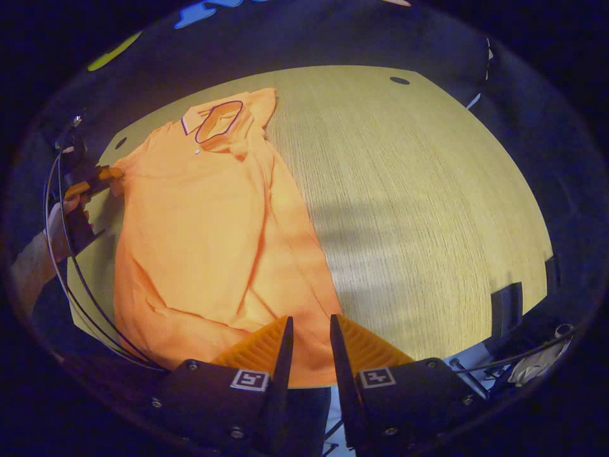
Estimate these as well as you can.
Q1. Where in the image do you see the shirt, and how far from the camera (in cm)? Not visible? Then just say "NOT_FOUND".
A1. x=200, y=222, 21.6 cm

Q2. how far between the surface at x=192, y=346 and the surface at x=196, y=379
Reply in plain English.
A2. Taking depth into account, the surface at x=192, y=346 and the surface at x=196, y=379 are 14.1 cm apart.

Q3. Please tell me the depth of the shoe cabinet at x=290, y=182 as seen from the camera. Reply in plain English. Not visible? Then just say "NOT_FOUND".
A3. NOT_FOUND

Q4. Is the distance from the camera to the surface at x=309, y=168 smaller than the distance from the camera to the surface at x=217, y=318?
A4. no

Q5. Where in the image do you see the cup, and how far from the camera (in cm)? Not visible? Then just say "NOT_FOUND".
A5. NOT_FOUND

